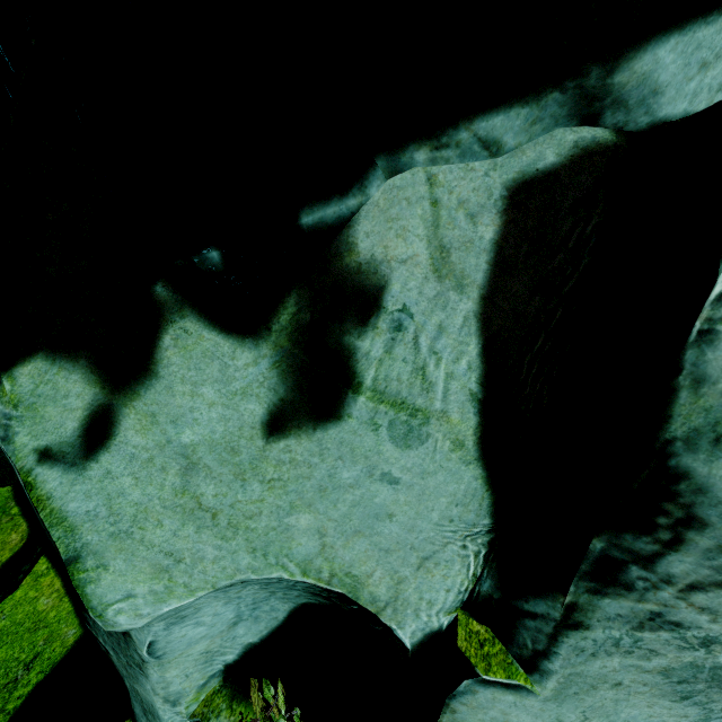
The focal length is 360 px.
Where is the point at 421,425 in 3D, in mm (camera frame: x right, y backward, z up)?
(222, -1327, -238)

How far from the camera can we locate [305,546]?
142 cm

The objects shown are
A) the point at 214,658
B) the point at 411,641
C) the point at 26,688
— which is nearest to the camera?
the point at 411,641

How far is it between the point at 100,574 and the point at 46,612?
3.36 metres

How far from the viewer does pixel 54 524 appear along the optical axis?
4.40 feet

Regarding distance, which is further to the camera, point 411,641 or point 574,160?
point 411,641

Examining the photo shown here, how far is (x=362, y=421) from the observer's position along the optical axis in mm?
1330

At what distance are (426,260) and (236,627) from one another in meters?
2.35

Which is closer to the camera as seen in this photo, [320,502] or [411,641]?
[320,502]

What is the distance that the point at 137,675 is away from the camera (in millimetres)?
2246

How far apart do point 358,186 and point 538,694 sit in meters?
1.93

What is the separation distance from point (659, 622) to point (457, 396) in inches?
36.4

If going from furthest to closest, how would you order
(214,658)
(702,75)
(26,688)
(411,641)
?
1. (26,688)
2. (214,658)
3. (411,641)
4. (702,75)

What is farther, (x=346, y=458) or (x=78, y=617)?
(x=78, y=617)

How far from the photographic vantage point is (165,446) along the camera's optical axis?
52.8 inches

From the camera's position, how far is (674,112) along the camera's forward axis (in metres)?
1.11

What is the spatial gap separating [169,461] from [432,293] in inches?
45.4

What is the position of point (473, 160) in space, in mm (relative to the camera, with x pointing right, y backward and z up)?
(378, -1215, 674)

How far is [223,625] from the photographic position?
206 cm

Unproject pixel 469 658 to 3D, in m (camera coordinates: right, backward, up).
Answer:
(0.41, -1.36, -1.12)

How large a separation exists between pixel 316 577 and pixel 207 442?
69cm

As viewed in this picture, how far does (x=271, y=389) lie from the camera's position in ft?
4.32

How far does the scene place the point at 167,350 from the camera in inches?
51.1
